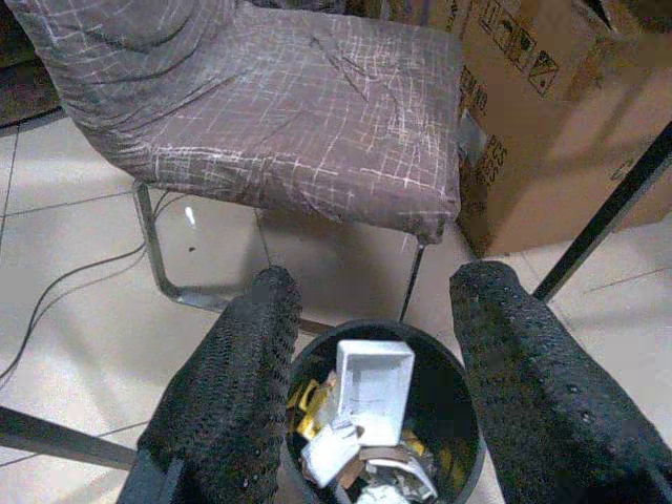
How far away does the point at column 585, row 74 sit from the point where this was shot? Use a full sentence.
From the viewpoint of this photo, the point at column 585, row 74 is 0.581 m away.
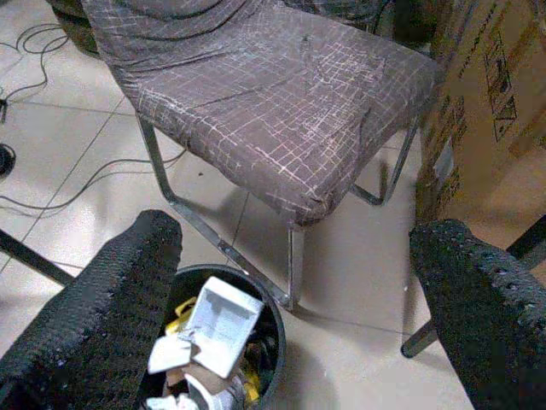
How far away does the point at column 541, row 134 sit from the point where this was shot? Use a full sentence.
From the viewpoint of this photo, the point at column 541, row 134 is 0.418 m away.
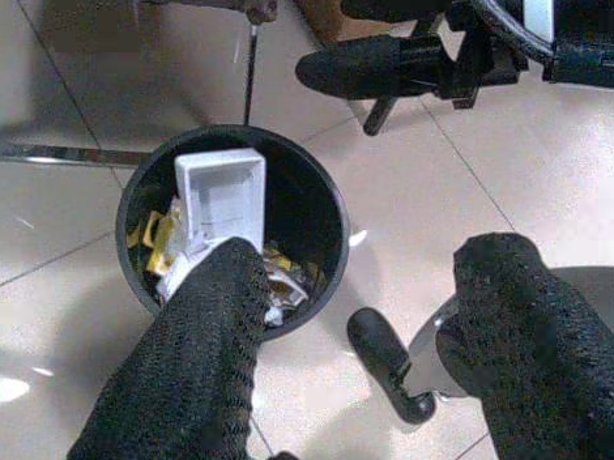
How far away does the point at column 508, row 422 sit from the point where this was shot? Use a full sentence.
From the viewpoint of this photo, the point at column 508, row 422 is 0.076 m away.
